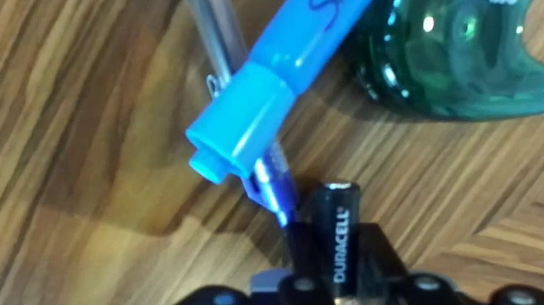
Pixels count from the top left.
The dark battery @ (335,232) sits 15.9 cm from the camera.
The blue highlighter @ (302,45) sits 14.4 cm from the camera.
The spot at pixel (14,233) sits 15.5 cm from the camera.
